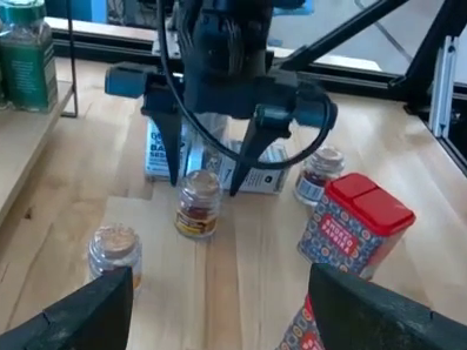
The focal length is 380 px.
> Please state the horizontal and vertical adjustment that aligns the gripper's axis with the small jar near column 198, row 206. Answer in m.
right by 0.003 metres / down by 0.052 metres
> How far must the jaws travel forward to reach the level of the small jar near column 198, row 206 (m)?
~0.223 metres
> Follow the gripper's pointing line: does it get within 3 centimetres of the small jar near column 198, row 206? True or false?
false
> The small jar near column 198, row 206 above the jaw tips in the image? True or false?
true
